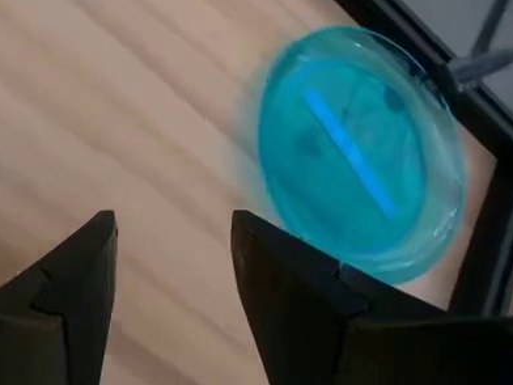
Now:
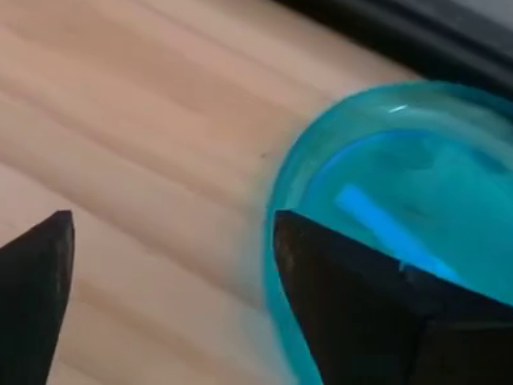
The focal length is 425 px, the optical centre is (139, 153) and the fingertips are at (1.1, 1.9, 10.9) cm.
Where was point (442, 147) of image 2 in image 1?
[369, 77]
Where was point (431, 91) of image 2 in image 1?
[366, 35]
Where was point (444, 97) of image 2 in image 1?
[374, 42]
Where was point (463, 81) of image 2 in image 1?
[384, 34]
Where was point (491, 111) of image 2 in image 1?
[402, 61]
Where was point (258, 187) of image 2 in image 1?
[257, 77]
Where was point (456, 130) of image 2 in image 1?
[378, 67]
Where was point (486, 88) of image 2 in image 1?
[400, 43]
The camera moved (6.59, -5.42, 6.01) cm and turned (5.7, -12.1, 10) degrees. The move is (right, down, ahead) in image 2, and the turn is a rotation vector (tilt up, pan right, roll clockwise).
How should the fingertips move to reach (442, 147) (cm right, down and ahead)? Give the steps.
In image 1: (369, 77)
Lens distortion: small
With the camera's turn undone = (369, 77) rotated by (-5.7, 12.1, -10) degrees = (479, 60)
Shift in y = 60 - 147 = -87 px
Pixels from centre = 60 - 153 = -93 px
Depth = (focal length · move down - pixels from centre · move ahead) / shift = (425 · (-5.42) - (-93) · 6.01) / (-87) = (-2303.5 - (-558.93)) / (-87) = -1744.57 / (-87) = 20.1 cm
Right of the camera ≈ 14.6 cm
Down from the camera ≈ -0.3 cm
Offset = (right, down, depth) - fingertips = (14.6, -0.3, 20.1) - (1.1, 1.9, 10.9) = (13.5, -2.2, 9.2) cm
If I closed now, would that point be between the fingertips? no
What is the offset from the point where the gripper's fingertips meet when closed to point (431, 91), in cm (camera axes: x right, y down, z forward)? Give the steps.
In image 1: (366, 35)
Lens distortion: small
With the camera's turn undone = (366, 35) rotated by (-5.7, 12.1, -10) degrees = (464, 16)
Shift in y = 16 - 91 = -75 px
Pixels from centre = 16 - 153 = -137 px
Depth = (focal length · move down - pixels from centre · move ahead) / shift = (425 · (-5.42) - (-137) · 6.01) / (-75) = (-2303.5 - (-823.37)) / (-75) = -1480.13 / (-75) = 19.7 cm
Right of the camera ≈ 13.7 cm
Down from the camera ≈ -2.9 cm
Offset = (right, down, depth) - fingertips = (13.7, -2.9, 19.7) - (1.1, 1.9, 10.9) = (12.6, -4.8, 8.8) cm
If I closed now, would that point be between the fingertips? no
